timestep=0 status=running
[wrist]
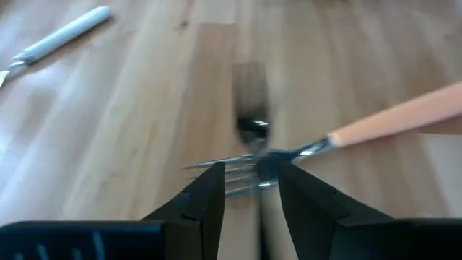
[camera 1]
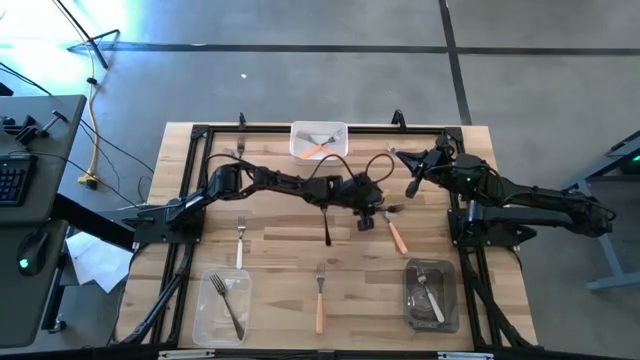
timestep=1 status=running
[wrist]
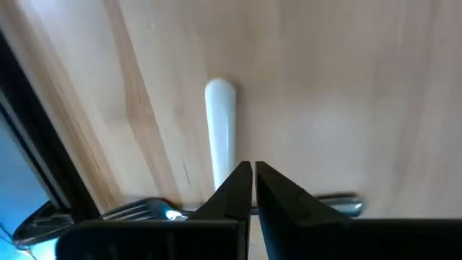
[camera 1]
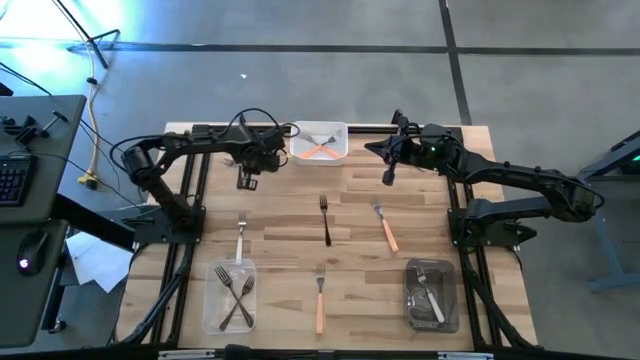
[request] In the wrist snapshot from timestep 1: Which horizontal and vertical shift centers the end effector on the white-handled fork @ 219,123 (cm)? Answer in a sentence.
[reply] Move the gripper 1.8 centimetres left and 1.2 centimetres up.
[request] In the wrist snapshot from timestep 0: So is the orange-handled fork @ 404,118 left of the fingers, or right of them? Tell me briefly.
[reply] Right, I think.
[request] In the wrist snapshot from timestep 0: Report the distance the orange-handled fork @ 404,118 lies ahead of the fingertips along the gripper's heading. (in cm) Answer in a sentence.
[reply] It's 4.1 centimetres.
